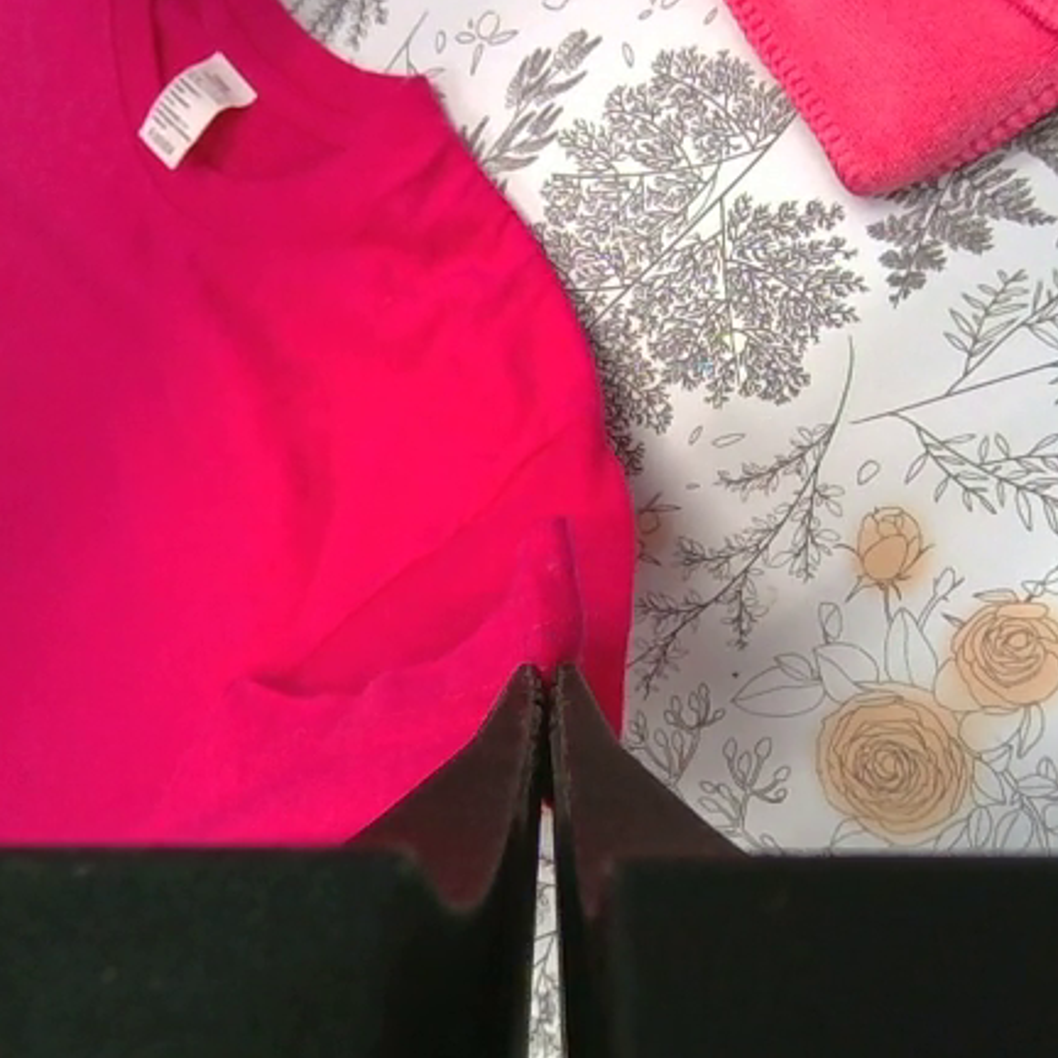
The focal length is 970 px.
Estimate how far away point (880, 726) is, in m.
0.251
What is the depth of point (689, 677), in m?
0.275
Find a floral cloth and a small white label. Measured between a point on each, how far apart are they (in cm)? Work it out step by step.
Floral cloth: at (978, 442), depth ≈ 23.8 cm
Small white label: at (209, 86), depth ≈ 34.0 cm
Gap in the image plane ≈ 26.8 cm
Depth gap = 34.0 - 23.8 = 10.2 cm
Total distance = √(gap in the image plane² + depth gap²) = √(26.8² + 10.2²) = 28.7 cm
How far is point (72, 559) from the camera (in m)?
0.392
